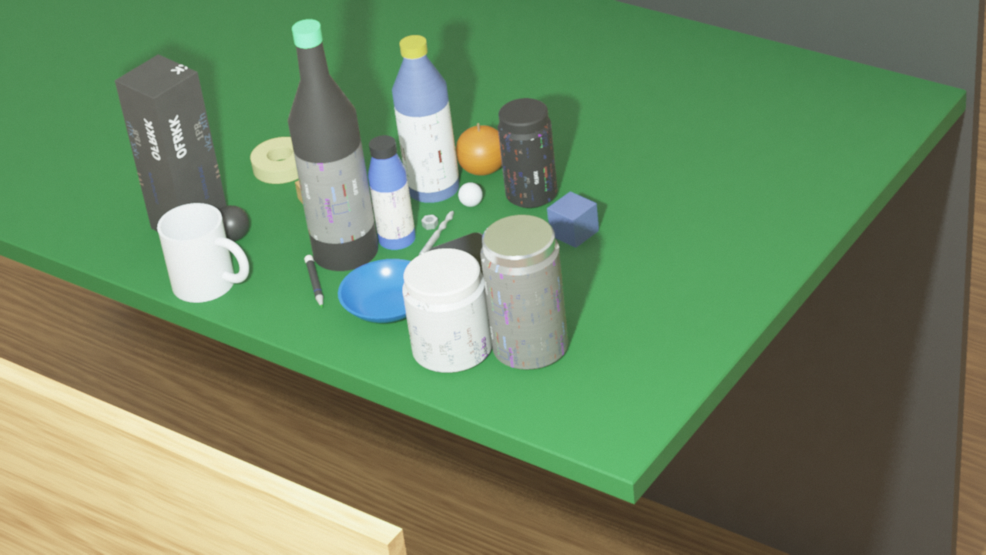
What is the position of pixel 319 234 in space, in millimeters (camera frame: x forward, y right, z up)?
(2365, -196, 48)

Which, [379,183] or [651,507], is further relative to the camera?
[651,507]

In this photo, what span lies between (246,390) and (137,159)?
130.2 cm

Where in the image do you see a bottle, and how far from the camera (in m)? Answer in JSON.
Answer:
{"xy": [390, 194], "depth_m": 2.364}

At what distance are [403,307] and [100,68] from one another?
2.325 ft

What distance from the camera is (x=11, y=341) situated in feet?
12.660

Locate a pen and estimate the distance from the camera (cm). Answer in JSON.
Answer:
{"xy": [314, 280], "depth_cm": 236.5}

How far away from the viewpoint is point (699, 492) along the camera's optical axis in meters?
3.285

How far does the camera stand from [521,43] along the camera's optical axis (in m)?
2.739

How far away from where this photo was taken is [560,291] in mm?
2182

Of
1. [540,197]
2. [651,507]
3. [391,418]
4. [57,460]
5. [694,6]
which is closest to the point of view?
[57,460]

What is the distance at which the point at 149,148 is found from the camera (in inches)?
94.12

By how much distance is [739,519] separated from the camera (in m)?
3.266

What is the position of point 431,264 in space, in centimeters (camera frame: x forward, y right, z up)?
(220.3, -6.4, 1.3)

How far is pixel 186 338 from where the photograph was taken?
3814mm

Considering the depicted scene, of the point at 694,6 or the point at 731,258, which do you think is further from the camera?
the point at 694,6

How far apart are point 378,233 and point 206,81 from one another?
0.458 meters

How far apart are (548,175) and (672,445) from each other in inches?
17.07

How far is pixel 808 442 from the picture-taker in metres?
3.074
